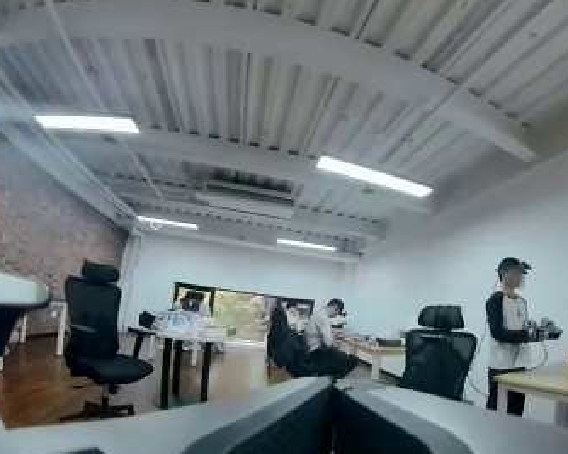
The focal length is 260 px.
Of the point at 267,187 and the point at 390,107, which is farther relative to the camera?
the point at 267,187

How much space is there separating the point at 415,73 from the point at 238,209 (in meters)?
3.486

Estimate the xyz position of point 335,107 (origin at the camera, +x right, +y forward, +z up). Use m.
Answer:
(0.456, 2.303, 1.128)

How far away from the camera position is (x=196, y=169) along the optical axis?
3890mm

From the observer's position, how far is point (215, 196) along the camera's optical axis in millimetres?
3861

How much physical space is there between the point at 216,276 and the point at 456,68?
5.057 meters

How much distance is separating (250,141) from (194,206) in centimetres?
205.2

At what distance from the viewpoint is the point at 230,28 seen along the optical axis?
4.823ft

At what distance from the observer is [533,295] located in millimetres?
1580

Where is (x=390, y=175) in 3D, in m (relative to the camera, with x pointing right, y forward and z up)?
(0.924, 2.140, 0.469)

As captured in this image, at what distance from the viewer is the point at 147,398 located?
82.66 inches

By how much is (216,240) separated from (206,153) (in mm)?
2619

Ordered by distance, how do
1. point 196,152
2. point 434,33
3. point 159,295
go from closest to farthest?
point 434,33
point 196,152
point 159,295

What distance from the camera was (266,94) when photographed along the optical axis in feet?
7.556

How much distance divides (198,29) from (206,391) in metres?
2.946

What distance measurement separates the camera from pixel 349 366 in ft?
8.222

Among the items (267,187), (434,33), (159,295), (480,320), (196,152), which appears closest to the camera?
(434,33)

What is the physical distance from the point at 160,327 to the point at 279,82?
228.2cm

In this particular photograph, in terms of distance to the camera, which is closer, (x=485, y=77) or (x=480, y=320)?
(x=485, y=77)

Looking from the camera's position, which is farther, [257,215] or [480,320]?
[257,215]

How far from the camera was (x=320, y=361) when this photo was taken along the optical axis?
2486 mm

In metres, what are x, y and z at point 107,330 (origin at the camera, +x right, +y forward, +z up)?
(-1.373, 1.745, -0.746)

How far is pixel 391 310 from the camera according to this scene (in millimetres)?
3881
